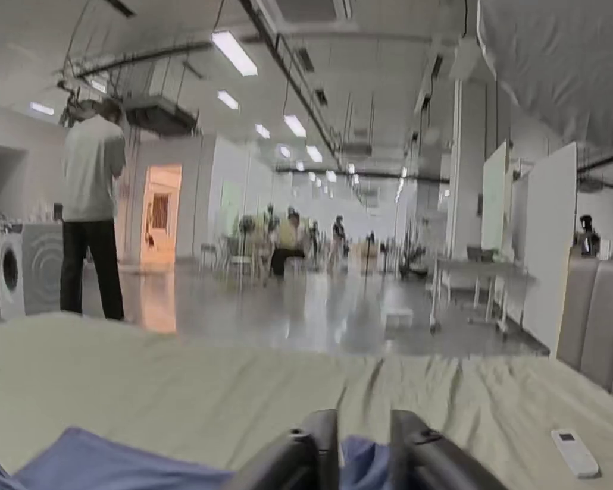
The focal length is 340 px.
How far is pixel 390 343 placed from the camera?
2.77m

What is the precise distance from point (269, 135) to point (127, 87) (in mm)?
3640

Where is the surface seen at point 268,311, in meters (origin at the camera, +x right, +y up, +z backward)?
(-0.450, -0.768, -3.876)

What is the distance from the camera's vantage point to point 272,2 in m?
3.04

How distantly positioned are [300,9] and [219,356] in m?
3.64

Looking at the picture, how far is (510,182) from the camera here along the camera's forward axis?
11.414 ft

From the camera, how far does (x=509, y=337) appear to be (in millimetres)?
2809

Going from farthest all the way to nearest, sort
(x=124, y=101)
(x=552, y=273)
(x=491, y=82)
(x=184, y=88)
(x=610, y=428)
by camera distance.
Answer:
(x=184, y=88)
(x=124, y=101)
(x=491, y=82)
(x=552, y=273)
(x=610, y=428)

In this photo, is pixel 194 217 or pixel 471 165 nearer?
pixel 471 165

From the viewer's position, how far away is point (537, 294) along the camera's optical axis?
2626 mm

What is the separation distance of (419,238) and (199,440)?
704.1 centimetres

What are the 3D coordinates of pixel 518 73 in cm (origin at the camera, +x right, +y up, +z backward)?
(73.4, 65.1, -96.3)

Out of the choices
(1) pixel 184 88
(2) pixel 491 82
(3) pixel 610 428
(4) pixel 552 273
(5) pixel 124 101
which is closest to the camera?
(3) pixel 610 428

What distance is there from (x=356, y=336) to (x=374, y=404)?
92.79 inches

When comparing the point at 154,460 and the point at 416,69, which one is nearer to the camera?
the point at 154,460

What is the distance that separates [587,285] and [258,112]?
8.27m

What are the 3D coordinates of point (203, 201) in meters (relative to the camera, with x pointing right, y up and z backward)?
(-2.308, 0.971, -7.381)

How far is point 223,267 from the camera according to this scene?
6.40m

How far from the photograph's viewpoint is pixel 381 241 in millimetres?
7311

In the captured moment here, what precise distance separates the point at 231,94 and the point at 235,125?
78.4 centimetres

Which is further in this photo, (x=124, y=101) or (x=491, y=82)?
(x=124, y=101)

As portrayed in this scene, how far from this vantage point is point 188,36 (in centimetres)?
568.9

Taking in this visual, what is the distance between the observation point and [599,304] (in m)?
0.67
